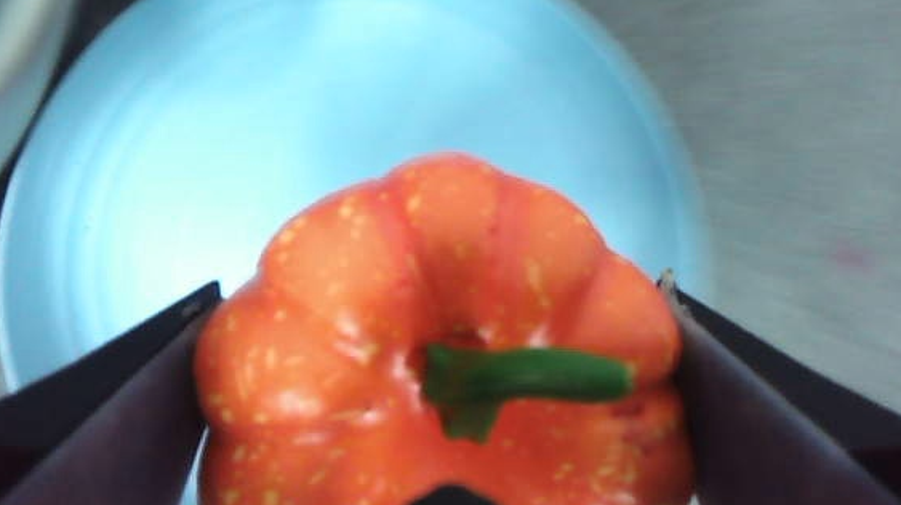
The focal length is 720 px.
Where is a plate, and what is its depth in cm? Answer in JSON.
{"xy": [311, 59], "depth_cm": 23.2}
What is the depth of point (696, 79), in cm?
25.3
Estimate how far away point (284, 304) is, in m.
0.099
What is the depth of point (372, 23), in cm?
23.2
